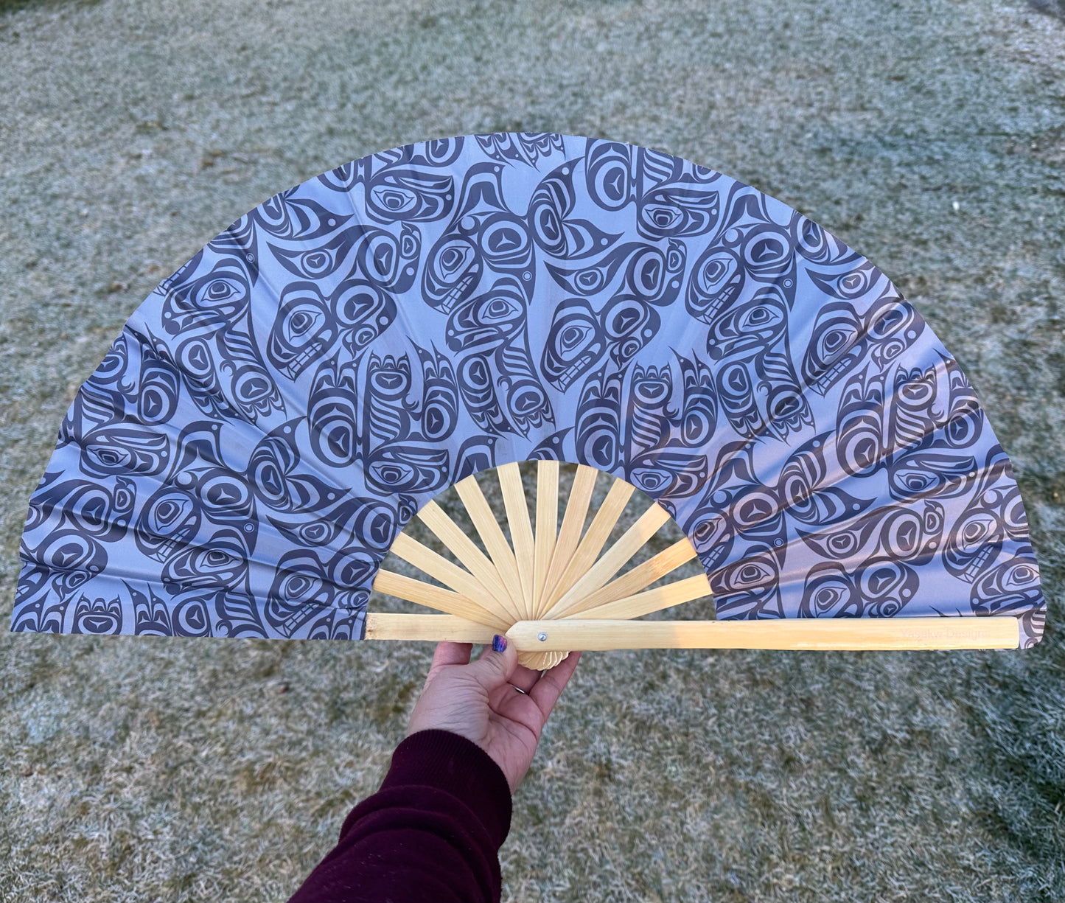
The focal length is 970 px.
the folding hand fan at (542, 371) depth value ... 68 cm
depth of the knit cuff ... 62 cm
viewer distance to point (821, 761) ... 84 cm
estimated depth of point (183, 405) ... 65 cm
